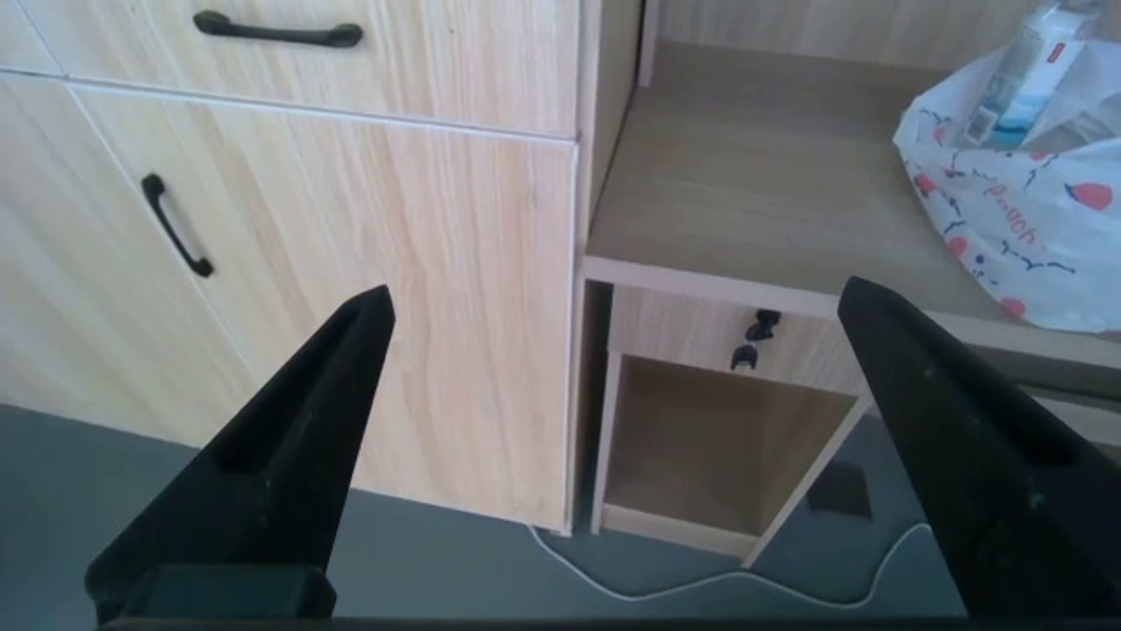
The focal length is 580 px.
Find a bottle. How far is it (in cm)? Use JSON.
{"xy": [1022, 99], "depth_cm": 51.1}
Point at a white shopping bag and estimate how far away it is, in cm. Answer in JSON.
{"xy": [1022, 204], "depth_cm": 44.7}
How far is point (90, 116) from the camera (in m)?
0.506
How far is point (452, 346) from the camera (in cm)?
64.1
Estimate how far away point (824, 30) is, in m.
0.720
